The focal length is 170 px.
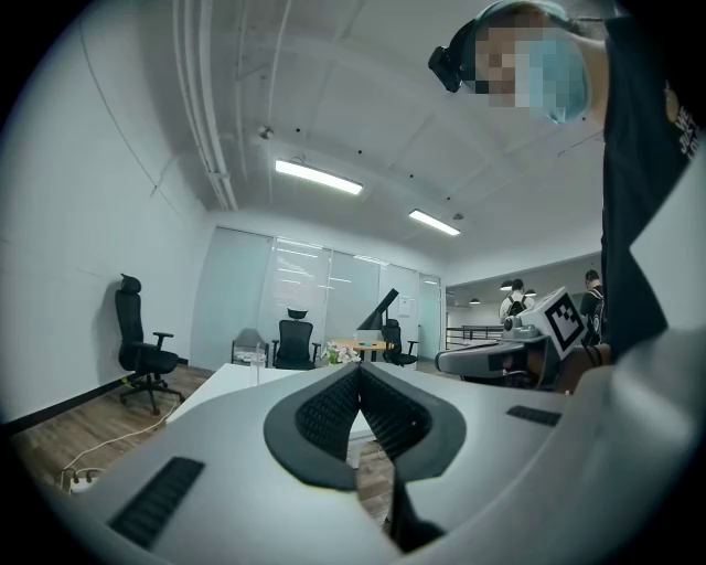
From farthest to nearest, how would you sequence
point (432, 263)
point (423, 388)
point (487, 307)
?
point (487, 307)
point (432, 263)
point (423, 388)

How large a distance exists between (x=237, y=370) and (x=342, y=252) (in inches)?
109.66

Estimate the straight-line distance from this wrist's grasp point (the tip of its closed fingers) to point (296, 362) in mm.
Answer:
2370

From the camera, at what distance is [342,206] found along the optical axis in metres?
3.44

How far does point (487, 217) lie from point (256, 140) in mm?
5006

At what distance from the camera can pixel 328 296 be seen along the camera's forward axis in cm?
299.6

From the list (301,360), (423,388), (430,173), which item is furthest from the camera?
(430,173)

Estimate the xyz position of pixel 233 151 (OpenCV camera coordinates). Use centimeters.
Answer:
(-214.1, -230.7, 209.2)

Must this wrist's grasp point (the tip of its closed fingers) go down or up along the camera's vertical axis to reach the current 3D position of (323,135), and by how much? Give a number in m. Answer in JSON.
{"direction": "up", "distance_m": 2.369}

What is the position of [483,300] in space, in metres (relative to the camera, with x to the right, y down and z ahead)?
(4.906, 0.709, 5.391)

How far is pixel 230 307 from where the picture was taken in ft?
7.61

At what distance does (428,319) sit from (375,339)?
1635mm

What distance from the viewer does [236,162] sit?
2.33 m

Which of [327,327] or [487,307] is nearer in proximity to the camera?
[327,327]

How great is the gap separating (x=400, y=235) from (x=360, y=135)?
2457 millimetres

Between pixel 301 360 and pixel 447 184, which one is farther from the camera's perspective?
pixel 447 184

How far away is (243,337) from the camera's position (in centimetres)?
209.9

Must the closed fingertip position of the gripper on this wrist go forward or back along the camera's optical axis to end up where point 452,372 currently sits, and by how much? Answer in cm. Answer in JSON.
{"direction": "forward", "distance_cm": 4.9}

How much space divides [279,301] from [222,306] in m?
0.96

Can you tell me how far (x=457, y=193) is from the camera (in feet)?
9.68

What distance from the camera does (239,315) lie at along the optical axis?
2.37 meters

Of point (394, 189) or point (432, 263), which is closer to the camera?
point (394, 189)

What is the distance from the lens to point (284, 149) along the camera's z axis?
219.3cm

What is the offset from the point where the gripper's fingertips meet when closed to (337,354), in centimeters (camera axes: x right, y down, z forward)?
(-10.3, 34.0, 74.5)

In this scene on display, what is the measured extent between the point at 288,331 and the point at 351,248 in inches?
78.13

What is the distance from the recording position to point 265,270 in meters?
2.65

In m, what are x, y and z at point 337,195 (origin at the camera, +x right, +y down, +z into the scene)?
(-0.388, -1.901, 3.408)
